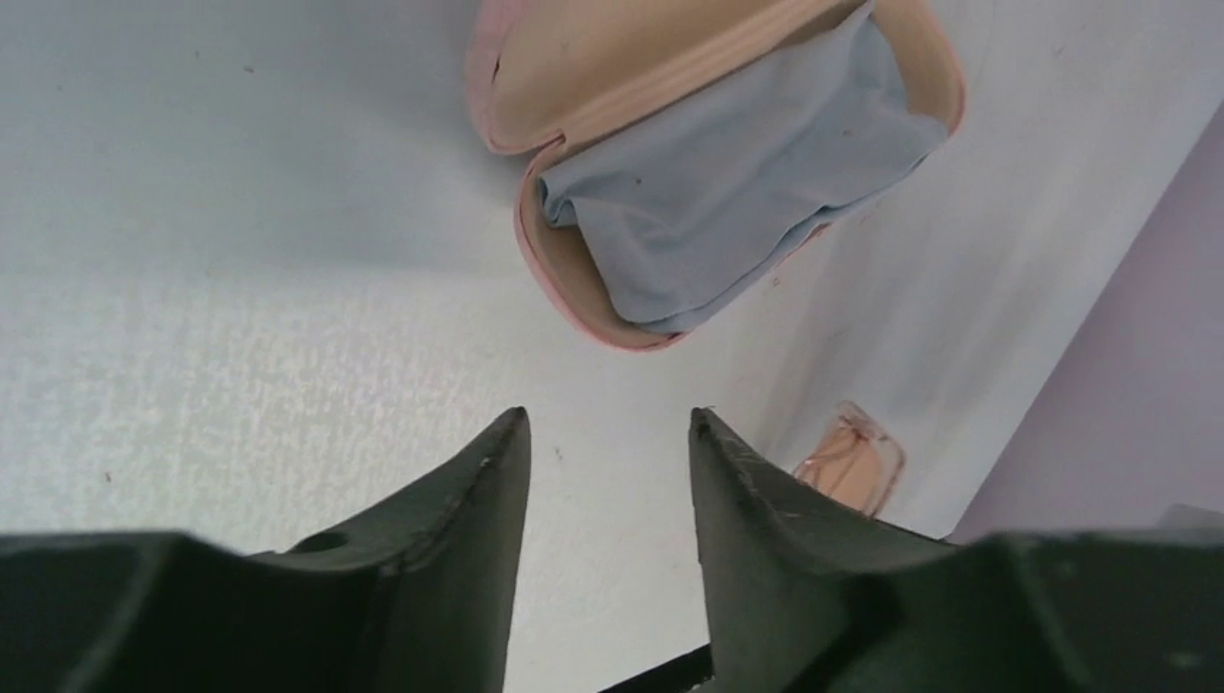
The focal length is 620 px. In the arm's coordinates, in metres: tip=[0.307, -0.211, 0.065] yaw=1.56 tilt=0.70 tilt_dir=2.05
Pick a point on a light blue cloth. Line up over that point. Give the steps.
Light blue cloth: at (707, 188)
Going straight down, the gripper lands at: (497, 327)
Offset right in the picture ≈ 0.060 m
Offset up in the picture ≈ 0.038 m
Picture right, in the arm's axes = (cos(yaw), sin(yaw)) = (cos(1.56), sin(1.56)) = (0.011, 1.000)
Picture up, in the arm's axes = (-sin(yaw), cos(yaw)) = (-1.000, 0.011)
Move = offset right × picture right + offset up × picture up = 0.060 × (0.011, 1.000) + 0.038 × (-1.000, 0.011) = (-0.037, 0.060) m
New position = tip + move = (0.307, -0.211) + (-0.037, 0.060) = (0.270, -0.151) m
Length of the move = √((-0.037)² + 0.060²) = 0.070 m
Lined up before moving (within 0.02 m)? 0.070 ≥ 0.02, so no
